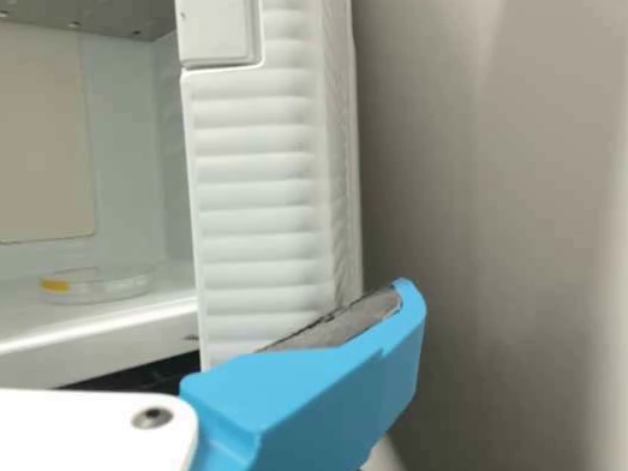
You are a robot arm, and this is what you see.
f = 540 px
<question>Is the camera more than 1 m away from the spot at x=145, y=83? Reply YES or NO.</question>
<answer>NO</answer>
<question>From the spot at x=71, y=170, how far is the spot at x=154, y=67?</question>
<answer>0.135 m</answer>
<question>Let me know the depth of the spot at x=145, y=149.</question>
<answer>0.574 m</answer>
